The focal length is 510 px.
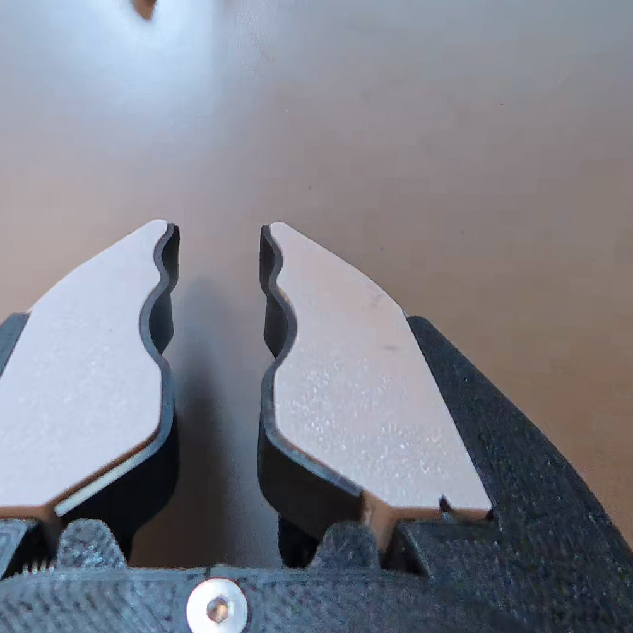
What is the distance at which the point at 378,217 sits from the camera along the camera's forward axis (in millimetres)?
171

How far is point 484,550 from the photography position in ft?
0.219

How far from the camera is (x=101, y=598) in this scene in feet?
0.166

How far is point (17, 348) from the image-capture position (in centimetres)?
7.9

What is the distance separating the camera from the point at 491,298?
0.556ft

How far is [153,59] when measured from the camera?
0.174m

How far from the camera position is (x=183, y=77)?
0.174m
